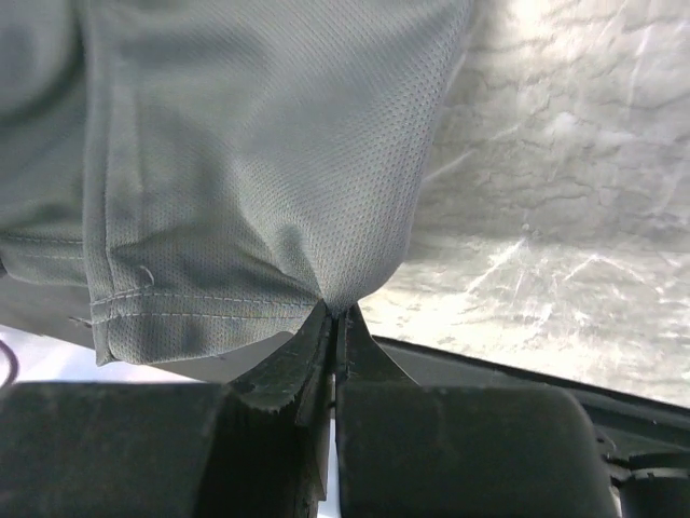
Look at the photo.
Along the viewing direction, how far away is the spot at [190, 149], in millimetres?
148 millimetres
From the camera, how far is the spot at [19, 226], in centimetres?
17.3 centimetres
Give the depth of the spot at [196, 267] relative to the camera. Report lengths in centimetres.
15.1 centimetres
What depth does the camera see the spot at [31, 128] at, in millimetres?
164 millimetres
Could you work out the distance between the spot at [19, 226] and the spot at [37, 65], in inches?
2.6 inches
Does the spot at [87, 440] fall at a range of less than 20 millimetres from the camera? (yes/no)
no
